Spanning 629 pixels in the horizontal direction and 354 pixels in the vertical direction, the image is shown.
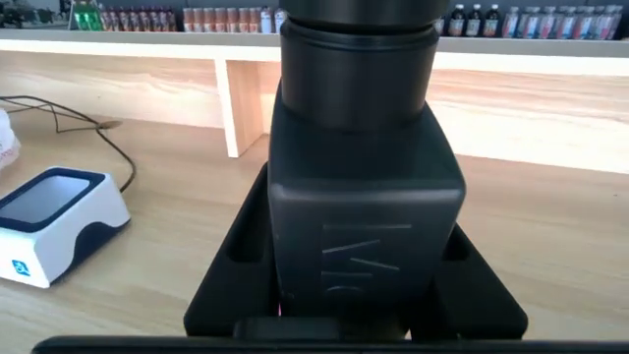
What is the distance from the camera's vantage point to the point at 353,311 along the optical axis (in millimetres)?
80

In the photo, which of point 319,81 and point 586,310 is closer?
point 319,81

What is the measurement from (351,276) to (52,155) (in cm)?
60.4

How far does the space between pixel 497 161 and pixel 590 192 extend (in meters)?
0.108

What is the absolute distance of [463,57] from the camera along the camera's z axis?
0.340 m

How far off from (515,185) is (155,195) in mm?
458

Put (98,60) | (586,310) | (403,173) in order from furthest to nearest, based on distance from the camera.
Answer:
1. (98,60)
2. (586,310)
3. (403,173)

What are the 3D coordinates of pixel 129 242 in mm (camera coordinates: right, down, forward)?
(-192, 66, 330)

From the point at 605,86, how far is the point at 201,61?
0.536m

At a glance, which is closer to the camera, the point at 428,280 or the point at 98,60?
the point at 428,280

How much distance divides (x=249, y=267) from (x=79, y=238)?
1.011 feet

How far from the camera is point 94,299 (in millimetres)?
274

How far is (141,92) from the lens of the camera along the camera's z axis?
58.2 cm

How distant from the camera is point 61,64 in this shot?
1.992 feet

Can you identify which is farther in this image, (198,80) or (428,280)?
(198,80)

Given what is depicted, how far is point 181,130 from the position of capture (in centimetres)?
55.9

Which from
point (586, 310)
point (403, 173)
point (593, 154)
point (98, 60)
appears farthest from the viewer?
point (98, 60)

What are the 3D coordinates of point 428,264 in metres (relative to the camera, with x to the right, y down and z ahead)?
(0.024, 0.018, 0.070)

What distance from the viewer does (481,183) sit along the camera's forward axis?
1.370 feet

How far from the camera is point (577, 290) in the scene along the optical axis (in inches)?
10.89

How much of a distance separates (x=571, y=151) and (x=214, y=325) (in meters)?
0.518

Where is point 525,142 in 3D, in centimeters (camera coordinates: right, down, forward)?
(28.7, -5.0, 43.6)

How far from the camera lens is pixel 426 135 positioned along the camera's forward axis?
0.069 m
